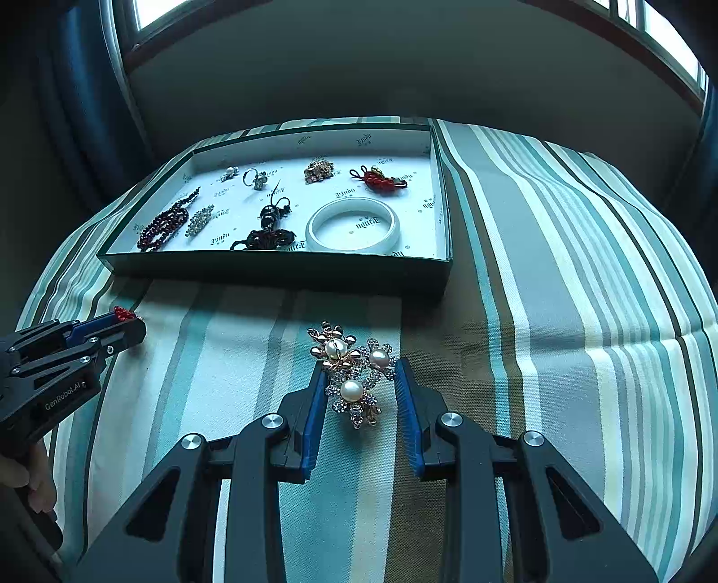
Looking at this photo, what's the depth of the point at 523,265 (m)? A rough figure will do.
Depth: 0.17m.
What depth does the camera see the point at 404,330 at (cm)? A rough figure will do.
Close to 15cm.
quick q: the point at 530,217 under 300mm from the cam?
yes
